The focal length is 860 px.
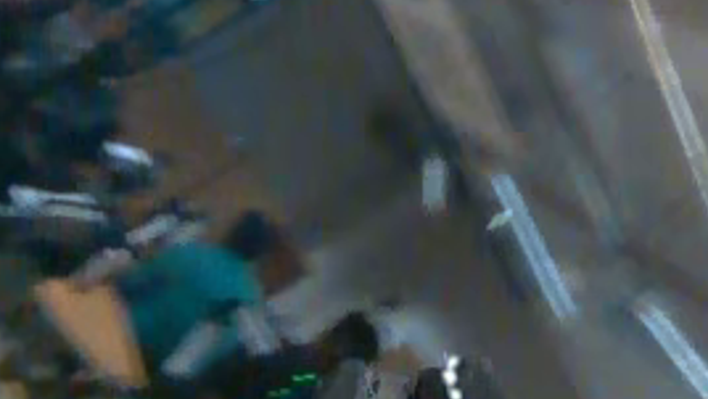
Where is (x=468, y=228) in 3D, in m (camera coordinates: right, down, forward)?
(0.492, 0.119, 3.666)

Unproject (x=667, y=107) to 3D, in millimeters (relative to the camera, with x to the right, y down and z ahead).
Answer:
(1163, -341, 3100)

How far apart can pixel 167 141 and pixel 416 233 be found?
1.12 meters

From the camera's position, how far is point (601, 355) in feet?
13.70

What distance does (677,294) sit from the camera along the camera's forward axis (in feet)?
12.44

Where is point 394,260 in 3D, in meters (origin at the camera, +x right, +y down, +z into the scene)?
(0.168, 0.234, 3.452)

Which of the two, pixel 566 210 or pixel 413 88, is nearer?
pixel 413 88

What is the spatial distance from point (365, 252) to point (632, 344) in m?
1.59

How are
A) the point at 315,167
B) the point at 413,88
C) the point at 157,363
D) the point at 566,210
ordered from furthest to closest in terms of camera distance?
the point at 566,210, the point at 413,88, the point at 315,167, the point at 157,363

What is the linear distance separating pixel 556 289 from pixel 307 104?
1.74 meters

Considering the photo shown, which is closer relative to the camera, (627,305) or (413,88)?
(413,88)

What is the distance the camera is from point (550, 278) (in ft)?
13.79

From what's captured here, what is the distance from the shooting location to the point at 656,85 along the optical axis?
3061 mm

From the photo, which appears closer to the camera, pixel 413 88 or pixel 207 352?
pixel 207 352

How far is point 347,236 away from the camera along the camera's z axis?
332.0 cm

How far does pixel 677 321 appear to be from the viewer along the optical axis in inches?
153.63

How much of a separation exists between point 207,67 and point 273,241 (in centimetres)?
66.5

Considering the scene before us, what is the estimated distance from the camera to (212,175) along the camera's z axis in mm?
2980

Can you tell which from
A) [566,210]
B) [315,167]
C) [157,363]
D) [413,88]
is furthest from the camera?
[566,210]

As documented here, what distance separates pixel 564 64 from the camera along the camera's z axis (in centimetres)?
332.5

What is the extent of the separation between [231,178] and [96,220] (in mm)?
488

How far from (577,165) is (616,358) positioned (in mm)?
1071

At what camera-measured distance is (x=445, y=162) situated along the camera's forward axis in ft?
11.77
